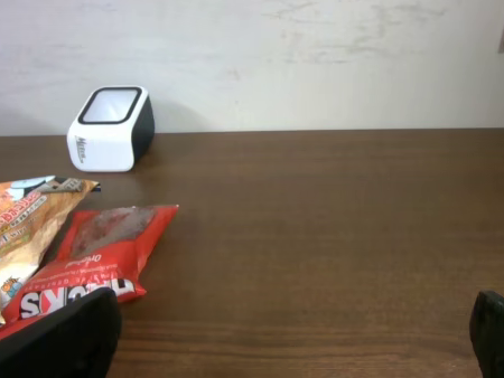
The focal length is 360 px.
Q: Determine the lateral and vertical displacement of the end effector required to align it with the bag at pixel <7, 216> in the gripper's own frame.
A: 247 millimeters left, 89 millimeters down.
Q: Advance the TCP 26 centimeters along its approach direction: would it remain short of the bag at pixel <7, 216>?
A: No.
